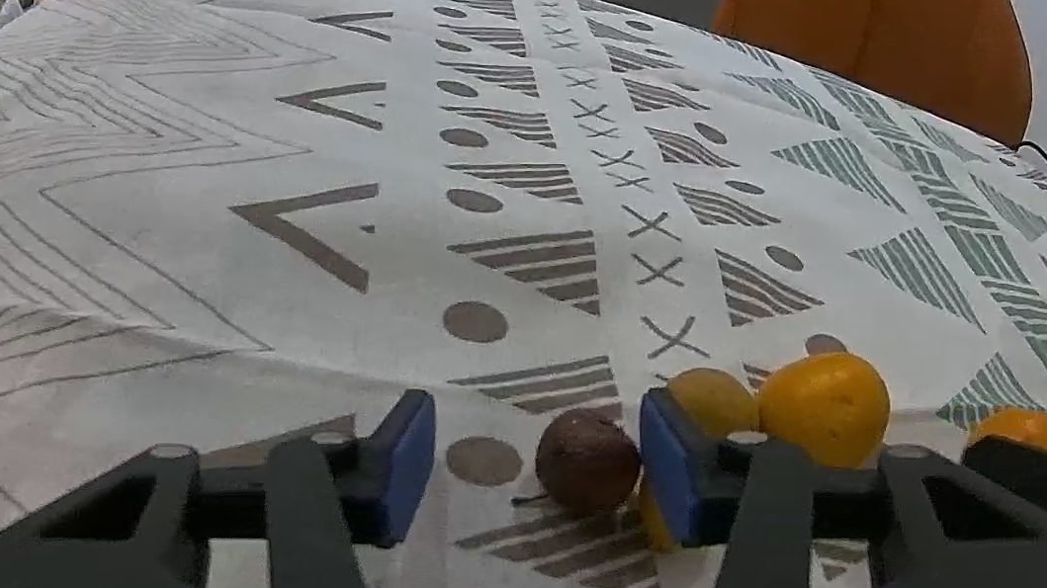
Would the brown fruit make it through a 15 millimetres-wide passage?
No.
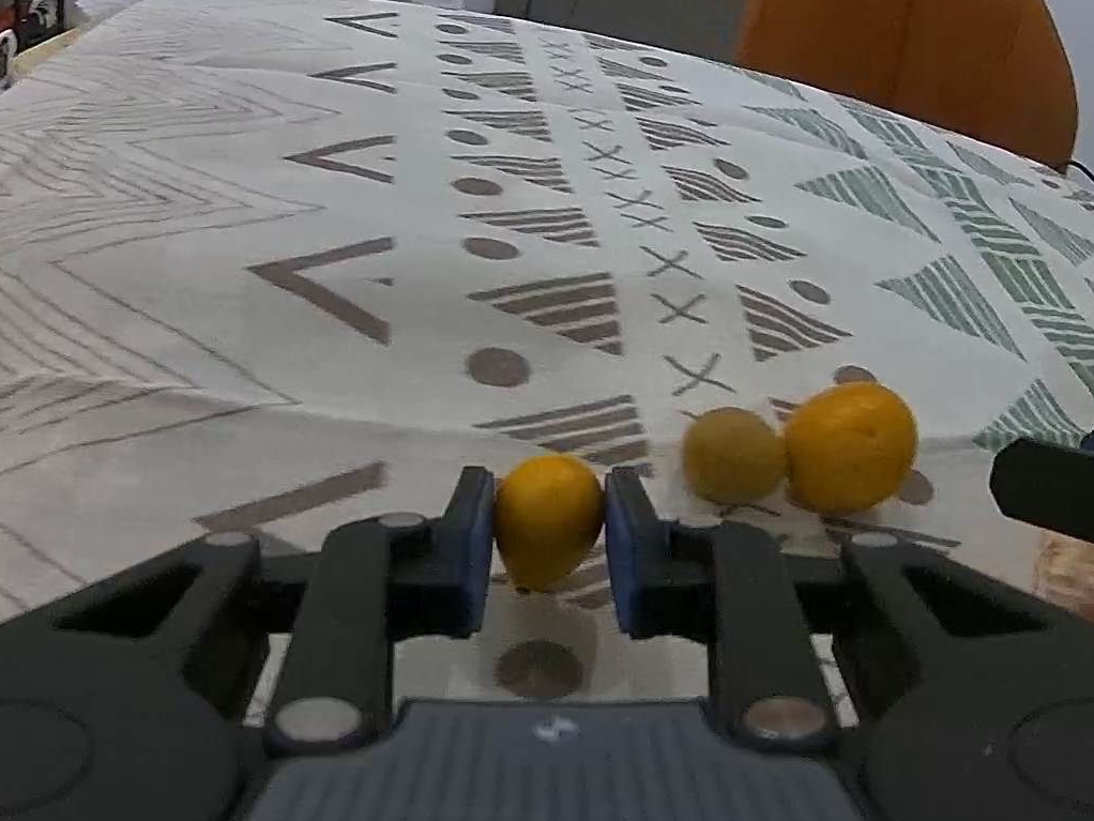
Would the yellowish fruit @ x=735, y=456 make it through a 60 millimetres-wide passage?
Yes.
